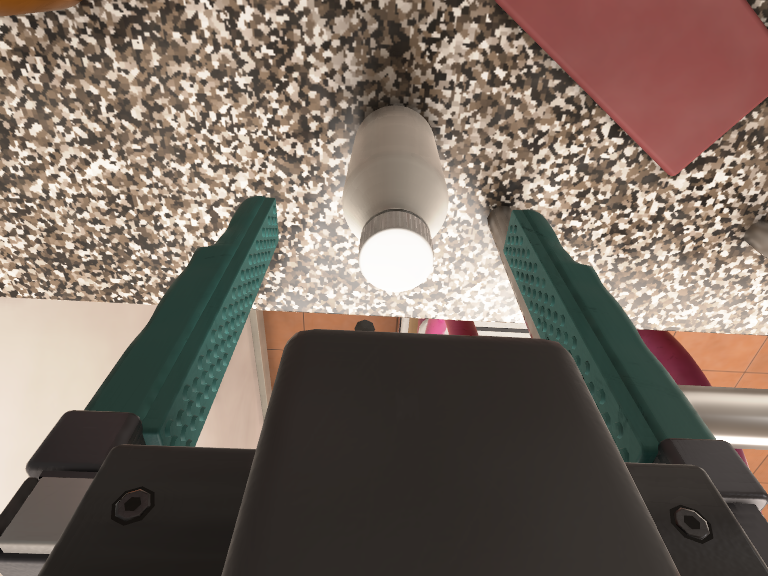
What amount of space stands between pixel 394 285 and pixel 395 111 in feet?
0.476

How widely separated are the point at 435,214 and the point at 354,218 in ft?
0.130

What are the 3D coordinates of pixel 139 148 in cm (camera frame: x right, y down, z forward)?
(-17.3, -9.9, 33.5)

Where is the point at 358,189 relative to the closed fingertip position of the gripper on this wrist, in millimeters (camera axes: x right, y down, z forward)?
(-16, -25, 62)

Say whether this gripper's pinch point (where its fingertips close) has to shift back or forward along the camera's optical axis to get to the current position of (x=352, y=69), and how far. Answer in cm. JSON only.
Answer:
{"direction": "forward", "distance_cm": 13.7}

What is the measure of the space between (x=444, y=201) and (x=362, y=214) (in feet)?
0.144

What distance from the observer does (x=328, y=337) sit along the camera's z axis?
0.050 meters

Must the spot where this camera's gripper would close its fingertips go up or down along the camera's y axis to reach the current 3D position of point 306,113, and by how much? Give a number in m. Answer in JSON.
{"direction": "up", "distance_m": 0.096}

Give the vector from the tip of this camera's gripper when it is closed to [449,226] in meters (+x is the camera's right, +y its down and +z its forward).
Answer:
(0.047, -0.025, 0.198)

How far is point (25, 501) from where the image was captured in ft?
0.211

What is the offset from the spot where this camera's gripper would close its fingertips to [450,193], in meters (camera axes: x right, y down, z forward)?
(0.046, -0.048, 0.183)

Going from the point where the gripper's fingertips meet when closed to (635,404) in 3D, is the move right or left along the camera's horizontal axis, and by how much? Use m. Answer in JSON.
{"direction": "right", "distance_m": 0.044}

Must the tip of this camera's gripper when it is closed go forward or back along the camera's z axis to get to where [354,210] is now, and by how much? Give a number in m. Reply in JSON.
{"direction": "forward", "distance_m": 0.064}

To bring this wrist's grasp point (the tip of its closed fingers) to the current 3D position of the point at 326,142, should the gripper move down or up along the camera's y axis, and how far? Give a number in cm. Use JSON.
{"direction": "up", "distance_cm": 8.0}

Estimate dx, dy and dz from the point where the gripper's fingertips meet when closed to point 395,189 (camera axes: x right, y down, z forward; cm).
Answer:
(0.2, -2.3, 5.1)

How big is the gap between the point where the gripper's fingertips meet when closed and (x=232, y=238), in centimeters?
5.8

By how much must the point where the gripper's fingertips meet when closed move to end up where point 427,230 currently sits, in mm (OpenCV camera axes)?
(15, -2, 35)

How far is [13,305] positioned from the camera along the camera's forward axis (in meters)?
0.493

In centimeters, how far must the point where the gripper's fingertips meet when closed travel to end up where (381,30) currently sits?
18.5

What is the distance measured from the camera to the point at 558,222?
362 mm
